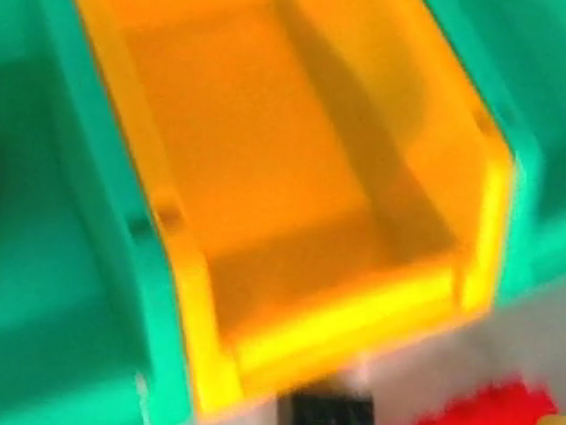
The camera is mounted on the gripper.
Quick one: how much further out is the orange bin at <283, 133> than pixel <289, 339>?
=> 7.4 cm
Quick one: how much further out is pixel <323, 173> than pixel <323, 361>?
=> 6.3 cm
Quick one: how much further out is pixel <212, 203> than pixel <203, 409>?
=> 6.2 cm
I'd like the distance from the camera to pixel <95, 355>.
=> 25.8 cm
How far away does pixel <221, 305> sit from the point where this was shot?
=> 27.8 cm
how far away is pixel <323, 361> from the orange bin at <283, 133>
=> 10.9 cm
